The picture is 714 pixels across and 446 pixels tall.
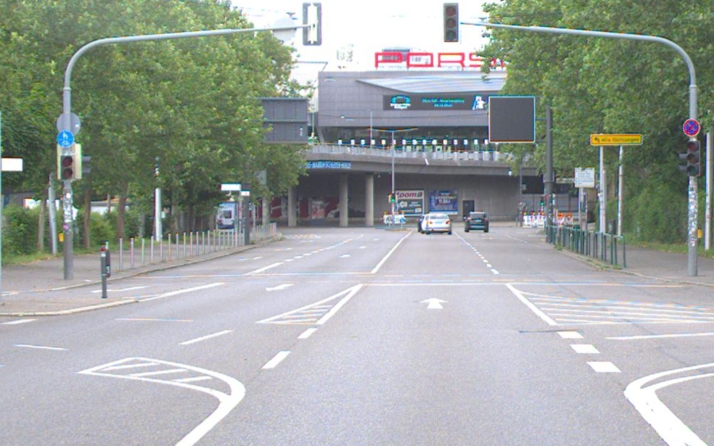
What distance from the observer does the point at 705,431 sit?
17.1 m

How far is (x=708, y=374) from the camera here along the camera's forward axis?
2309 centimetres

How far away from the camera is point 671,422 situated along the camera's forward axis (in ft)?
58.4

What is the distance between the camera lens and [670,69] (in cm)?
7466

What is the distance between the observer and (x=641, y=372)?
76.4 ft

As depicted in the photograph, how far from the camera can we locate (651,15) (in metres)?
66.8

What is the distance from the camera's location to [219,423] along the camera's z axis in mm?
17519

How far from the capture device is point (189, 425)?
1754 cm
